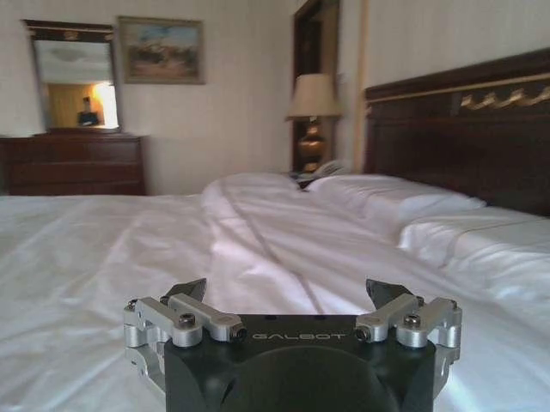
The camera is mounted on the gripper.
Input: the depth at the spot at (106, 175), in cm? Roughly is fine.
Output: 299
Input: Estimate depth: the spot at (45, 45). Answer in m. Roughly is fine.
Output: 2.99
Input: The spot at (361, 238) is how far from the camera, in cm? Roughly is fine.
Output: 117
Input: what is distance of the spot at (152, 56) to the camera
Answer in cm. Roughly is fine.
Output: 325
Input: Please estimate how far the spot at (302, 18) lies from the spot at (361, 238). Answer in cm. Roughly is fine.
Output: 286
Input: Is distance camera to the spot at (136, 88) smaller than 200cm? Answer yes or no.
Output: no
